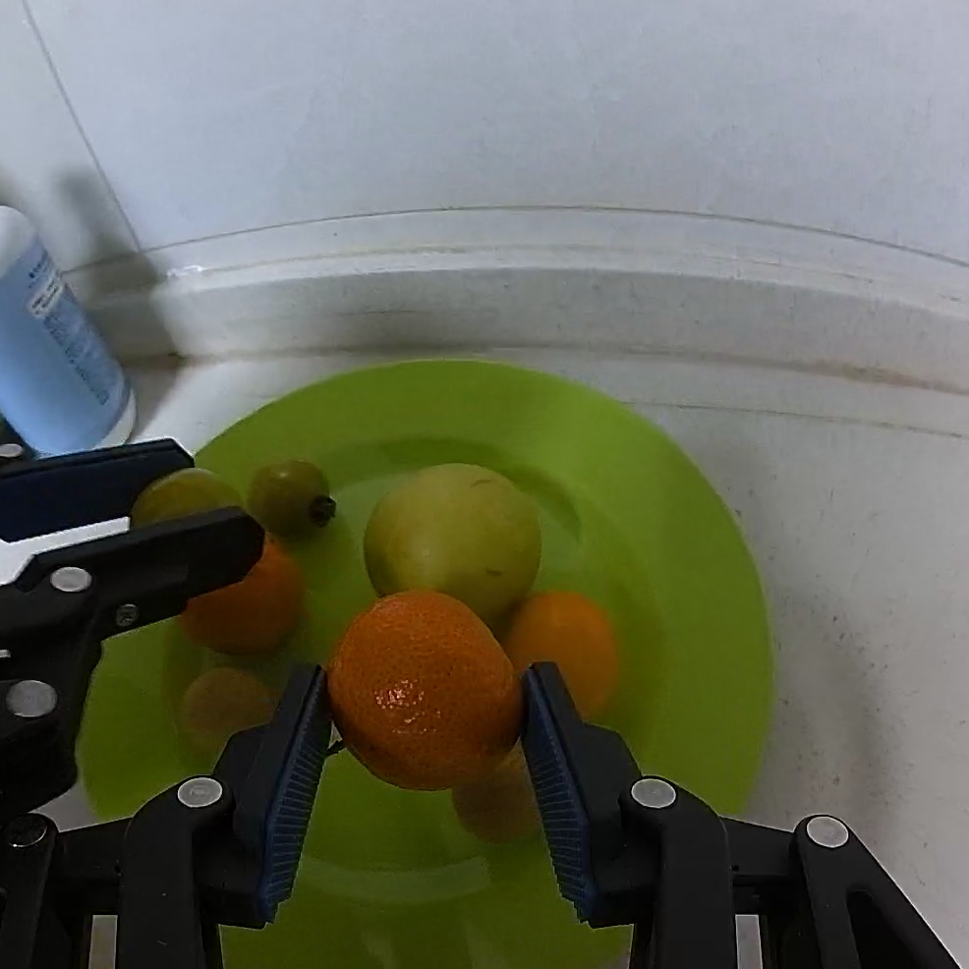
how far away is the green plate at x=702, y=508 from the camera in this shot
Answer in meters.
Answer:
0.18 meters.
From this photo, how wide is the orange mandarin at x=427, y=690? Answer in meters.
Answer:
0.04 meters.
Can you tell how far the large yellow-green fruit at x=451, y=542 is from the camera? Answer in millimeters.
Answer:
152 millimeters.
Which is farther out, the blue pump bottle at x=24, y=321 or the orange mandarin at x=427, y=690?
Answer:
The blue pump bottle.
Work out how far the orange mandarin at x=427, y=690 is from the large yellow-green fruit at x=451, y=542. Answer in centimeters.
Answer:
6 centimeters.
